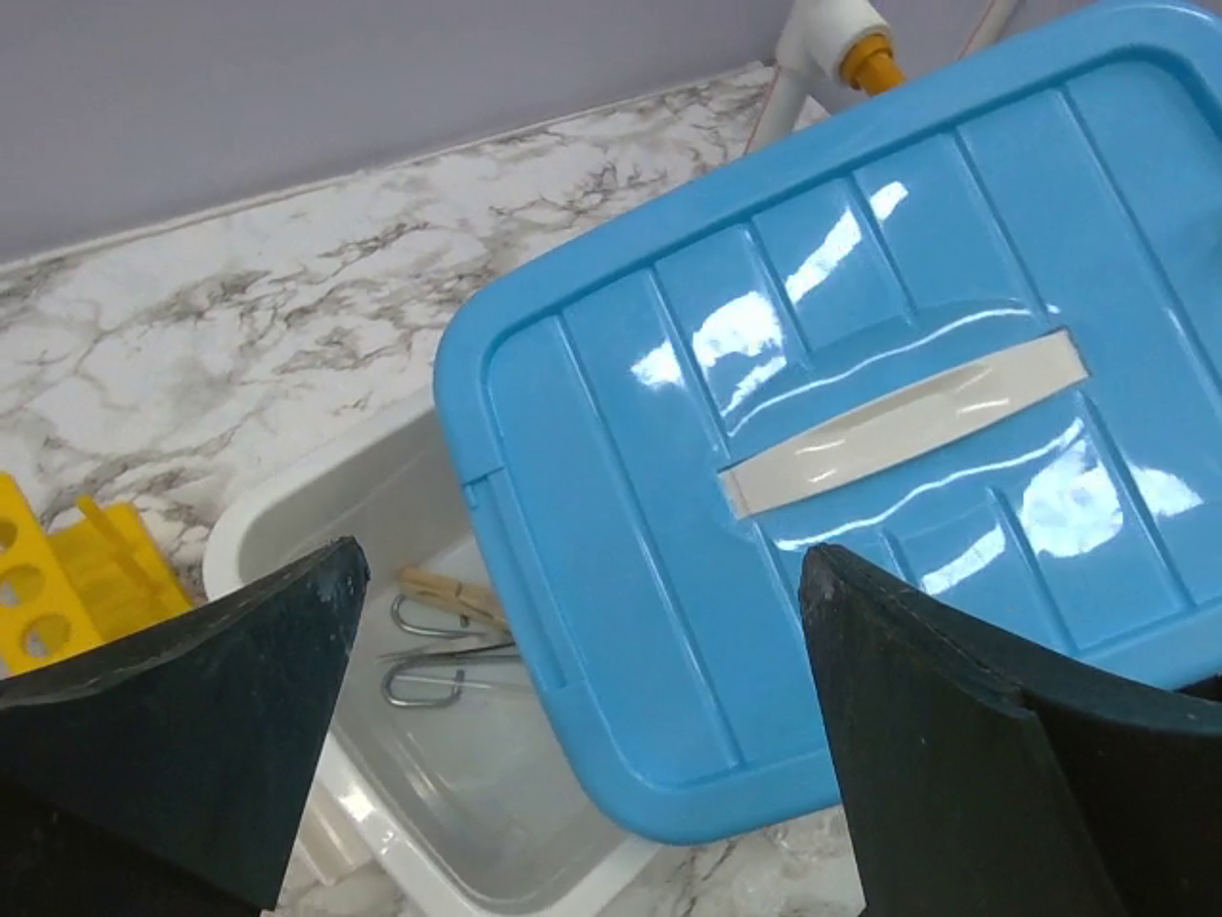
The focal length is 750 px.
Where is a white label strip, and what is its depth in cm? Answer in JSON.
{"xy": [965, 400], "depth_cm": 27.0}
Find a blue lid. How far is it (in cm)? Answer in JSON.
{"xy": [1028, 191], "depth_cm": 27.5}
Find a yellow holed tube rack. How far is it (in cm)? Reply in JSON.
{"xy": [52, 619], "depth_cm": 37.1}
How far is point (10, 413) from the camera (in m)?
0.505
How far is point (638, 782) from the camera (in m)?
0.277
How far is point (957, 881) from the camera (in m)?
0.083
